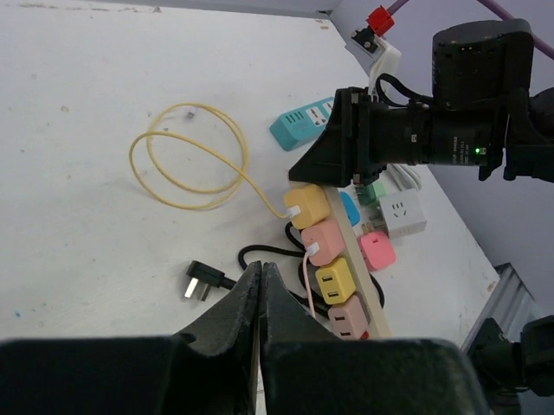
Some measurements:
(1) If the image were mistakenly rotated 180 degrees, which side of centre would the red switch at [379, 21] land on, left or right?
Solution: Left
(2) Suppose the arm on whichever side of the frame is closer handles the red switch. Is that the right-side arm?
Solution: Yes
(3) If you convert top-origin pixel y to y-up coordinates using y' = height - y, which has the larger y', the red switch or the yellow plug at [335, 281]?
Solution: The red switch
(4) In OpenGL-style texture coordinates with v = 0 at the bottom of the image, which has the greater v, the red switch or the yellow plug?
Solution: The red switch
